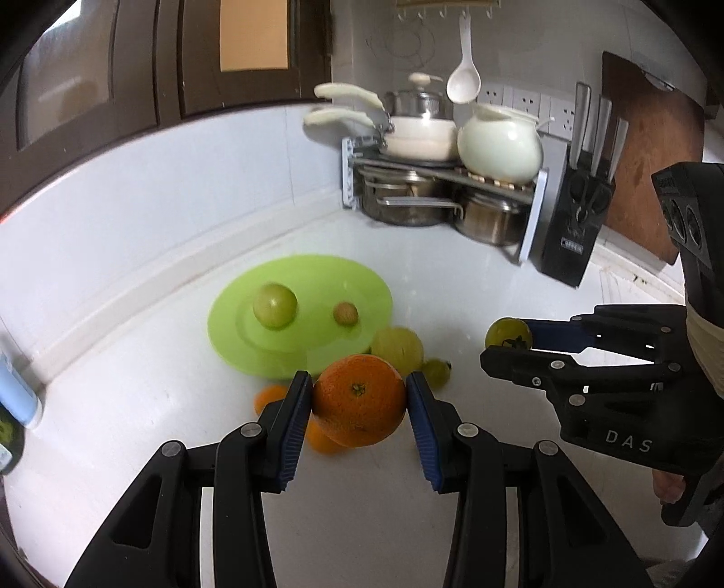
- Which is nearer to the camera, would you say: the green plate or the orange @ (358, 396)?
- Looks like the orange.
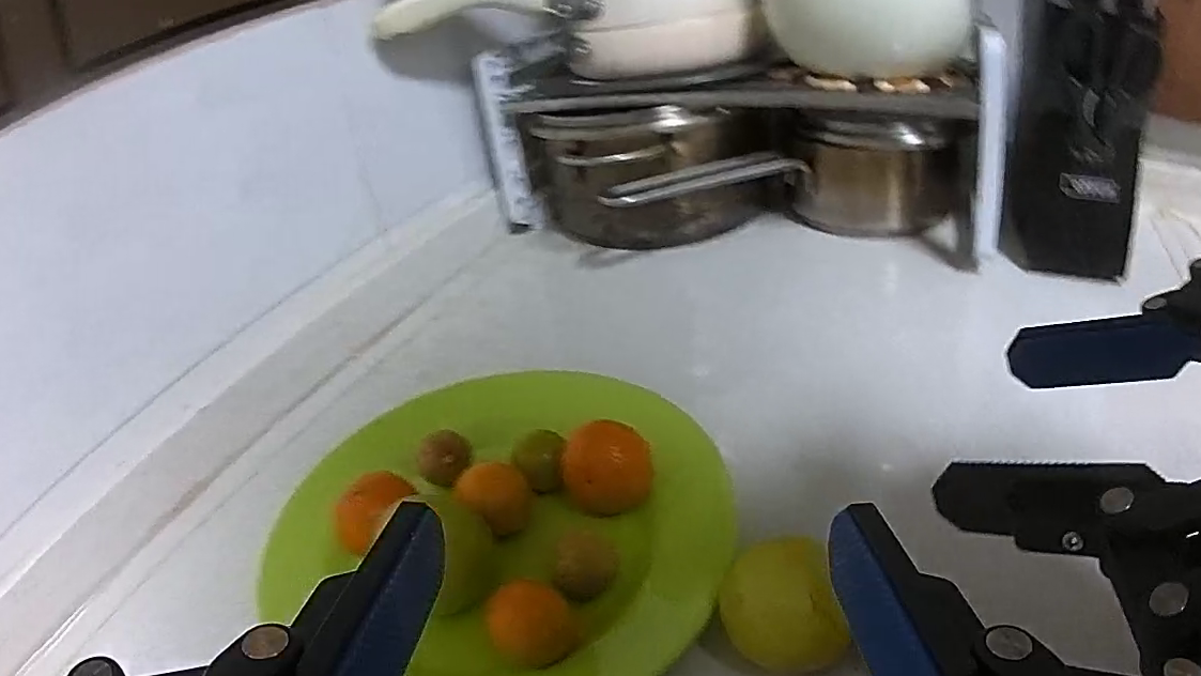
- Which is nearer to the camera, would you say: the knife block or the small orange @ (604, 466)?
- Looks like the small orange.
